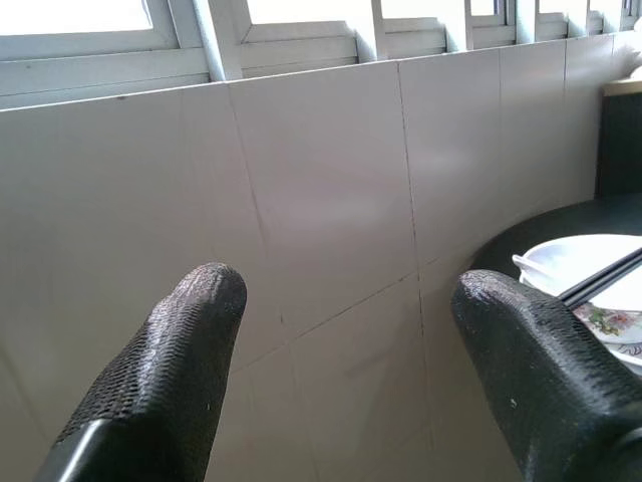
**Question:** From the camera's point of view, is the spot at pixel x=223, y=222 or the spot at pixel x=306, y=440 farther away?
**Answer:** The spot at pixel x=306, y=440

**Question:** Can you tell if the spot at pixel x=205, y=430 is closer to the camera than the spot at pixel x=490, y=149? Answer yes or no.
**Answer:** Yes

**Question:** closer one? the spot at pixel x=361, y=143 / the spot at pixel x=585, y=83
**Answer:** The spot at pixel x=361, y=143

**Question:** dist the spot at pixel x=223, y=222 to the spot at pixel x=585, y=83?
**Answer:** Around 70.5 centimetres

**Question:** Need depth of the spot at pixel x=283, y=122 from the camera.
**Answer:** Around 34.7 centimetres

**Question:** Taking depth into account, what's the distance between the spot at pixel x=490, y=149 and the spot at pixel x=361, y=143?
**Answer:** Around 23.8 centimetres

**Question:** how far apart the spot at pixel x=306, y=440 and the spot at pixel x=205, y=430
**Answer:** Around 41.2 centimetres

